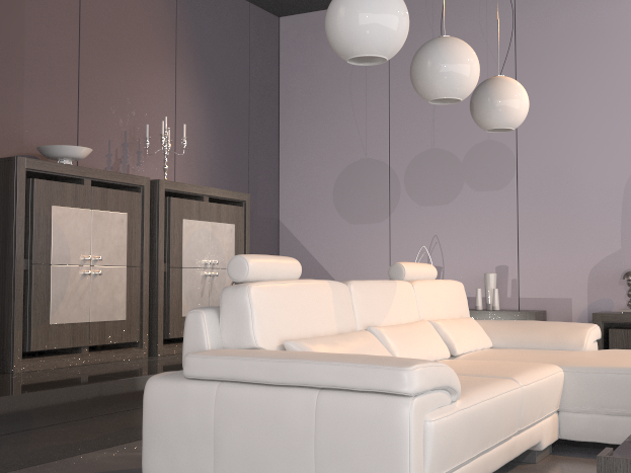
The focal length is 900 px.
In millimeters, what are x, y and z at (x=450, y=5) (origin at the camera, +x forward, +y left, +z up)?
(6940, -1033, 1776)

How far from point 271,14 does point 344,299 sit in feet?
14.5

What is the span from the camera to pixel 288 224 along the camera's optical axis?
7.50 meters

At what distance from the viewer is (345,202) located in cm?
727

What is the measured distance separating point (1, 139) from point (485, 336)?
2.81m

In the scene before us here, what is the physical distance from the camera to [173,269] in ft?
18.1

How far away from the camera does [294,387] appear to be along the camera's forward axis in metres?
2.67

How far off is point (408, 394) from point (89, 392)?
1936 millimetres

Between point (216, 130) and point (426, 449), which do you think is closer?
point (426, 449)

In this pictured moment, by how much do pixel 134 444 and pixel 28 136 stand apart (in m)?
1.92

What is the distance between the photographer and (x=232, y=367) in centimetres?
274

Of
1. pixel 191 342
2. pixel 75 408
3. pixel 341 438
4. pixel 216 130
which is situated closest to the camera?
pixel 341 438

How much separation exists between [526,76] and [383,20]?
3.78 metres

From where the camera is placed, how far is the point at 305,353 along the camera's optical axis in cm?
272

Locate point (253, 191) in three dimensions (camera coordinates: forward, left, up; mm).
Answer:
(7197, 498, 359)

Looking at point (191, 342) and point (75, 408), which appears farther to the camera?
point (75, 408)

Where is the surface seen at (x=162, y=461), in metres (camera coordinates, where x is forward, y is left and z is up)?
(2.84, 0.49, -0.71)

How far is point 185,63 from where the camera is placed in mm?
6388

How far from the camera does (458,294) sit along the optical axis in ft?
16.2

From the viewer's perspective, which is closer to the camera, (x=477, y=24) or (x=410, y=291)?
(x=410, y=291)

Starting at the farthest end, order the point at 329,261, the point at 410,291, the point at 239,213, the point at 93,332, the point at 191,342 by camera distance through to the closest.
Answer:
the point at 329,261
the point at 239,213
the point at 93,332
the point at 410,291
the point at 191,342

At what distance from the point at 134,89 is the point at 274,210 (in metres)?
2.00

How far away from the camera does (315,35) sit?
7463 millimetres
